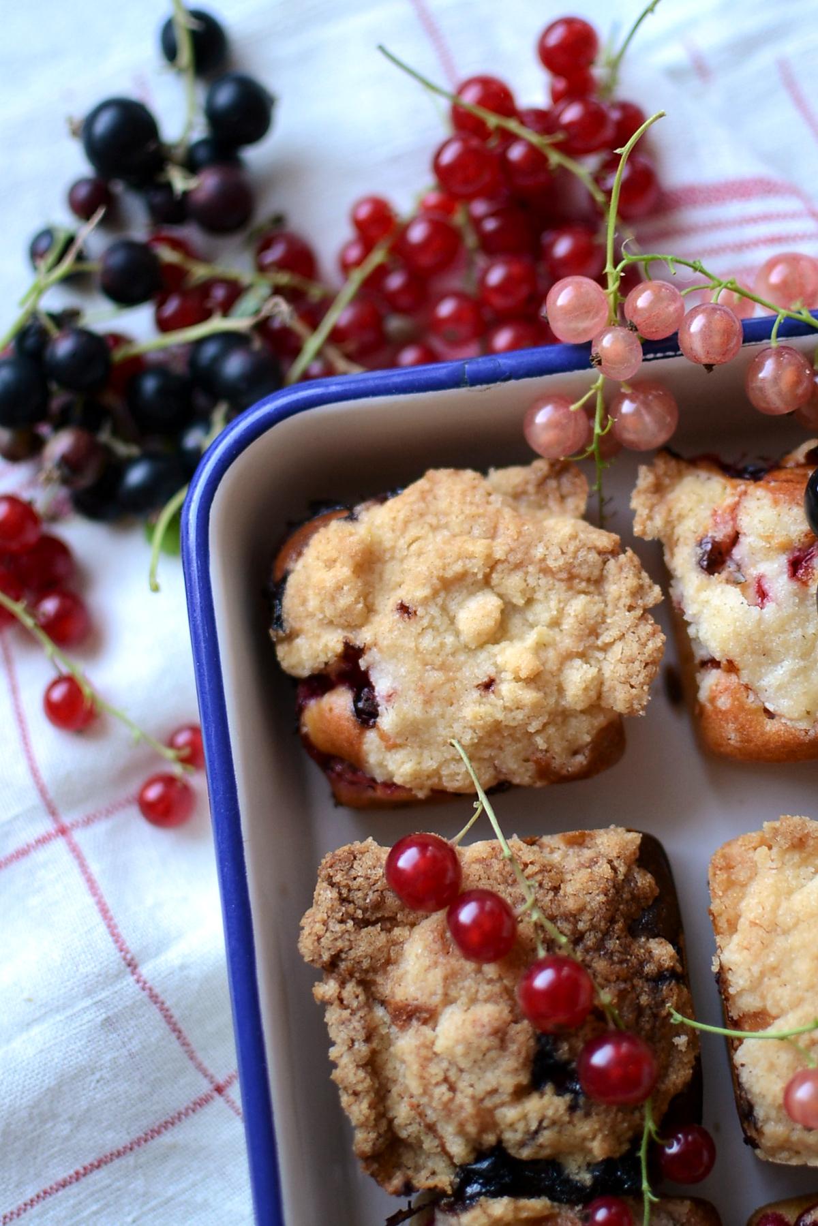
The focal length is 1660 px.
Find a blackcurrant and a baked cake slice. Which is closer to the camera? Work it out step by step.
Blackcurrant: pixel (123, 141), depth ≈ 23.2 cm
Baked cake slice: pixel (474, 1029), depth ≈ 19.0 cm
Comparison: 19.0 < 23.2
Closer: baked cake slice
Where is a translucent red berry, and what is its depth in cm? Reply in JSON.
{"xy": [423, 871], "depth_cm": 18.9}
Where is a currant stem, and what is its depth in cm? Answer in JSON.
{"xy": [530, 890], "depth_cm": 18.5}
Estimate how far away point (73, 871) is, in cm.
22.8
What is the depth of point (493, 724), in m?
0.200
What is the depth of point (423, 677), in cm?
20.1
